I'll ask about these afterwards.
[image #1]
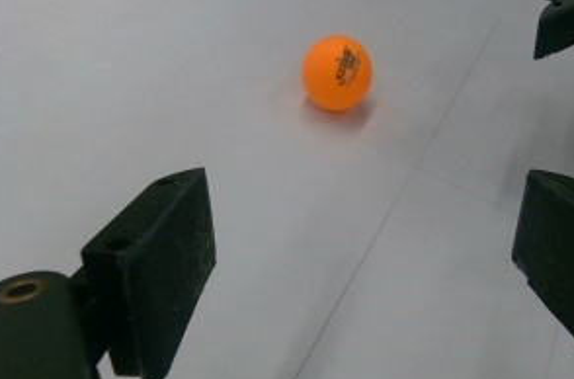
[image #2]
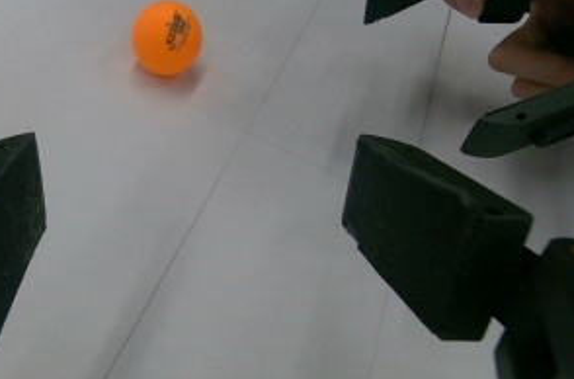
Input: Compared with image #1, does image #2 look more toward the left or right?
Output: right
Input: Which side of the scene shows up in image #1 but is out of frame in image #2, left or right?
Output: left
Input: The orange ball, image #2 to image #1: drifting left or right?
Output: right
